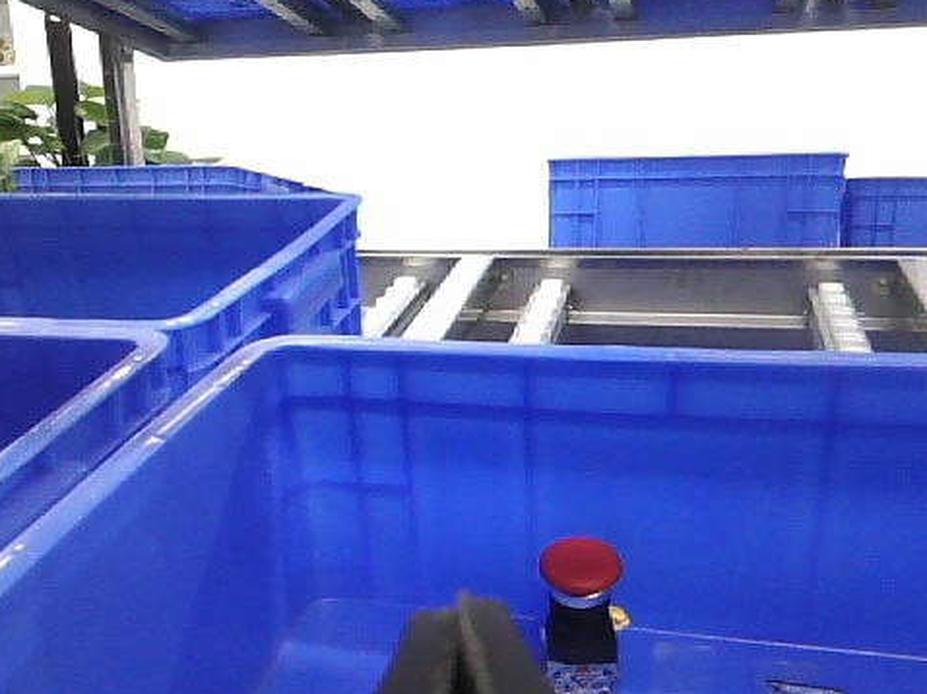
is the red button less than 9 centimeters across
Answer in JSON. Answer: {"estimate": true}
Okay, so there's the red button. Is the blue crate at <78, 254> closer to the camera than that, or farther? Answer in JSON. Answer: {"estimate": "farther"}
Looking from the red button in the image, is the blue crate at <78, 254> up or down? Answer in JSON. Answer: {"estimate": "up"}
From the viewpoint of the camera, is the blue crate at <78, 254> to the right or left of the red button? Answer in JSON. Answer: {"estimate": "left"}
